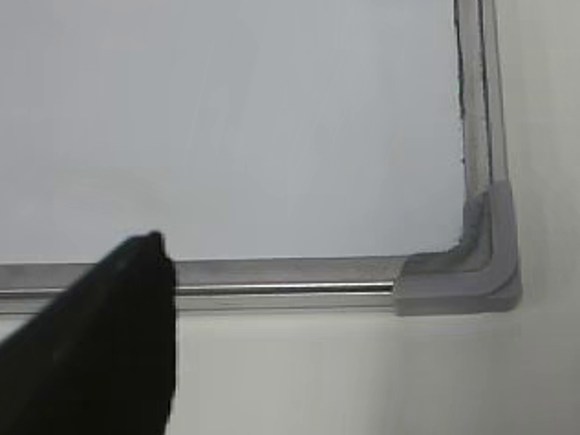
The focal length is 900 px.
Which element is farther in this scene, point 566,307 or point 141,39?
point 141,39

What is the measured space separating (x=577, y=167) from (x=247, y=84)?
149 mm

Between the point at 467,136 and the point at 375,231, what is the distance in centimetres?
5.8

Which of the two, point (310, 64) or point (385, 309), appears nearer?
point (385, 309)

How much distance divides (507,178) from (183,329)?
14.1cm

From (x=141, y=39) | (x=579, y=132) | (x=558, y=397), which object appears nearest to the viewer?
(x=558, y=397)

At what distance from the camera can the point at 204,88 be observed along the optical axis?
404mm

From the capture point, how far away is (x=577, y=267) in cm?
34.6

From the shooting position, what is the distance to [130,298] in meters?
0.107

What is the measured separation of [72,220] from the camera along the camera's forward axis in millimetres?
381

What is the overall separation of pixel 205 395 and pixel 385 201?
98 millimetres

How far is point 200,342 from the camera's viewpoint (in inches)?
14.08

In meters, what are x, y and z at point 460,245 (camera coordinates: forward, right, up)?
(0.344, 0.065, -0.011)

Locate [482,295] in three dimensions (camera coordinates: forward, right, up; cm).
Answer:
(33.3, 7.1, -2.9)

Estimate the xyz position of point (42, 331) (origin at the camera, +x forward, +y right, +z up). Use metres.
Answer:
(0.098, -0.025, -0.011)

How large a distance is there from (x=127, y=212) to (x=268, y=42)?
101 millimetres

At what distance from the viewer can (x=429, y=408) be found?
0.330 meters

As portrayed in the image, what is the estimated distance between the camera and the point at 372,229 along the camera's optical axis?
0.355m

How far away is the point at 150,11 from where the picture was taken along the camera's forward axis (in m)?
0.432

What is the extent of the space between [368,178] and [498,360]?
3.48 inches

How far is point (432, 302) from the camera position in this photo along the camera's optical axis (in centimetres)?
33.9

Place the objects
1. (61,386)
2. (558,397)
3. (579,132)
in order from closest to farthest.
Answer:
(61,386), (558,397), (579,132)

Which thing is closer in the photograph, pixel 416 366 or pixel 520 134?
pixel 416 366
